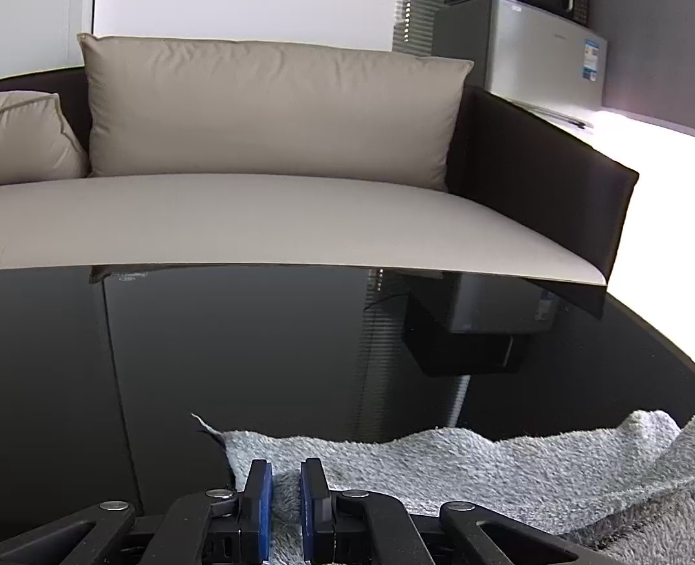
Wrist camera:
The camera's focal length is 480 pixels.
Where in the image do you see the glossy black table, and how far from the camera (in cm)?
(52, 422), 24 centimeters

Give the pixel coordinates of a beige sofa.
(182, 228)

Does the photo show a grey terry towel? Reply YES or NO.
YES

